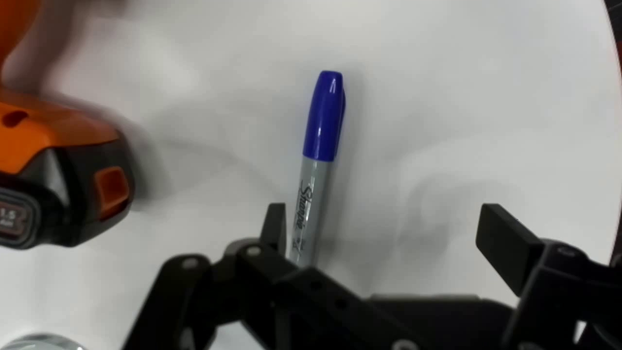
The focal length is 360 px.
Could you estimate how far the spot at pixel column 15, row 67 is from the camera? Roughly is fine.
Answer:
200 millimetres
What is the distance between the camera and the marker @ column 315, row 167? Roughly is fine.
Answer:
197 millimetres
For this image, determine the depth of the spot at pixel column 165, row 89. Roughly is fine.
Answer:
205 millimetres
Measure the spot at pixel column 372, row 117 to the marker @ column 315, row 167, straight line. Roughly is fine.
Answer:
48 millimetres
